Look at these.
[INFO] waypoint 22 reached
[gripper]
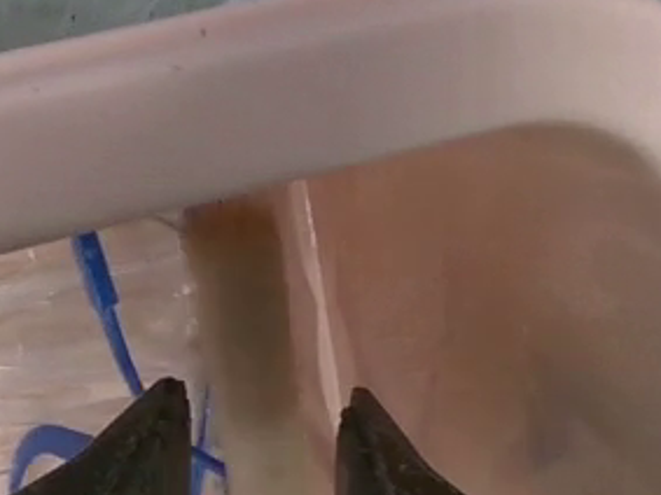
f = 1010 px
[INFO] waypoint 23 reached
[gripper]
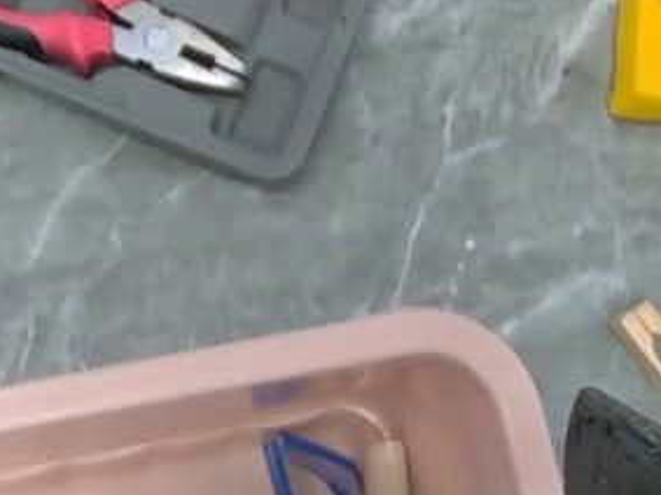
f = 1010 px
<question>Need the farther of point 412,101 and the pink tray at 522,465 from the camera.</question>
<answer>Point 412,101.</answer>
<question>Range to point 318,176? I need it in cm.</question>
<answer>41.5 cm.</answer>
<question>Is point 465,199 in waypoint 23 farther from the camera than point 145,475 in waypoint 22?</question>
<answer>Yes.</answer>
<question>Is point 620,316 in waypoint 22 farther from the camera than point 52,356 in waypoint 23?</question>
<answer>No.</answer>
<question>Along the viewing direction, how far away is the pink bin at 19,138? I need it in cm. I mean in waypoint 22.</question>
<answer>6.8 cm.</answer>
